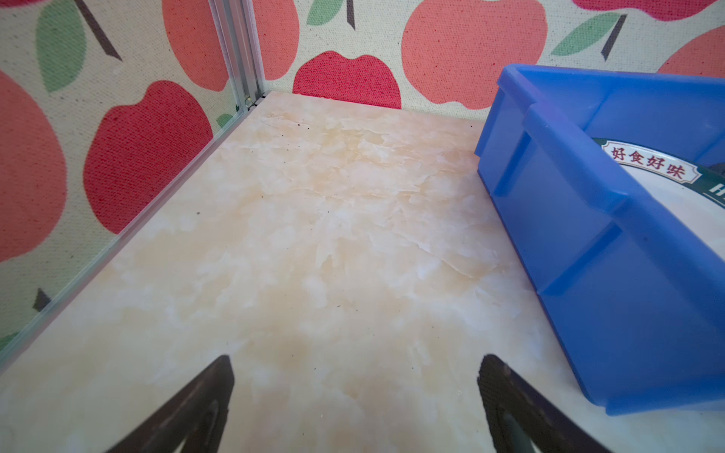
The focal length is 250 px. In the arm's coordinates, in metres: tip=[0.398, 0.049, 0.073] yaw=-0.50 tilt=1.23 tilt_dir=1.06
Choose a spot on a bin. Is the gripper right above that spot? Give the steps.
Bin: pixel (588, 251)
Spot straight below the gripper: (351, 406)
Error right in the picture ≈ 0.131 m
Error up in the picture ≈ 0.057 m
Picture right, in the arm's axes = (cos(yaw), sin(yaw)) = (cos(-0.50), sin(-0.50)) = (0.878, -0.479)
Picture up, in the arm's axes = (-sin(yaw), cos(yaw)) = (0.479, 0.878)
Move = error right * picture right + error up * picture up = 0.131 * (0.878, -0.479) + 0.057 * (0.479, 0.878) = (0.142, -0.013) m
Target = tip + move = (0.398, 0.049) + (0.142, -0.013) = (0.540, 0.036) m
Distance to move = sqrt(0.142^2 + (-0.013)^2) = 0.143 m
Lined up (within 0.02 m)? 0.143 >= 0.02, so no
